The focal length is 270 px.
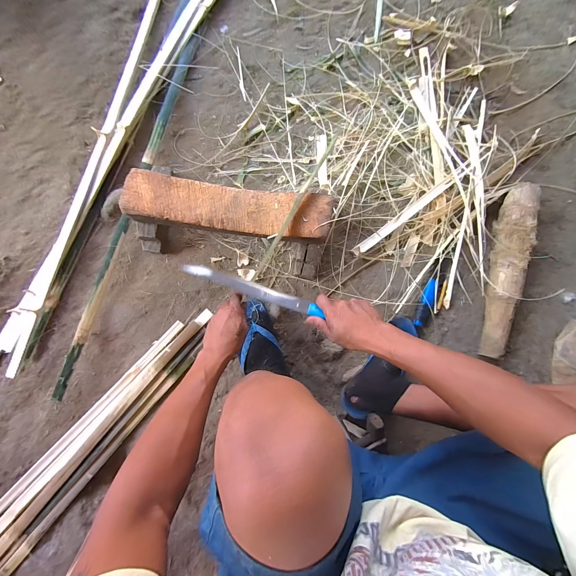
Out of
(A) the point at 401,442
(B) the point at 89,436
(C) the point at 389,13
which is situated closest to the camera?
(B) the point at 89,436

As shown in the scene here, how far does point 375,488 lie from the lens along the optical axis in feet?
1.250

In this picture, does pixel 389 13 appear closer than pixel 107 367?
No

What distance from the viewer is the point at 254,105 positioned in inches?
28.75

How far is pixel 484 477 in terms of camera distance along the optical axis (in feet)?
1.243

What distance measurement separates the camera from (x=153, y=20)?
72.9cm

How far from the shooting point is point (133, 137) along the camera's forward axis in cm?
67.6

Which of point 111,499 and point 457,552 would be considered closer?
point 457,552

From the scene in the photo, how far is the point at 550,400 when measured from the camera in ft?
0.937

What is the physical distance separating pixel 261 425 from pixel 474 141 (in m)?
0.878

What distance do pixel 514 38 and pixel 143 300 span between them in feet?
4.487

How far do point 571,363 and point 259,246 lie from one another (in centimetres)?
85.2

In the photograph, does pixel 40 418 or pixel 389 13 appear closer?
pixel 40 418

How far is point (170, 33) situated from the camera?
0.717 metres

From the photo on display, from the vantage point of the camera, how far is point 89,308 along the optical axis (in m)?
0.599

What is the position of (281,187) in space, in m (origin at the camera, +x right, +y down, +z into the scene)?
(-0.018, -0.269, 0.709)

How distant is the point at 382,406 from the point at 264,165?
2.125 feet

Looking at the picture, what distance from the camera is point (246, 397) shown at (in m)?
0.216

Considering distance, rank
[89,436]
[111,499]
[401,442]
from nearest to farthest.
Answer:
[111,499] < [89,436] < [401,442]

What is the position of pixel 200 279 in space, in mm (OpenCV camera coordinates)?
(-216, -20, 652)

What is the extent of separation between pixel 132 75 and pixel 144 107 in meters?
0.091

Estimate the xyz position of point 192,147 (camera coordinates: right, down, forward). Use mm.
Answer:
(-257, -378, 713)

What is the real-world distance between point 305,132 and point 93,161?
540 millimetres
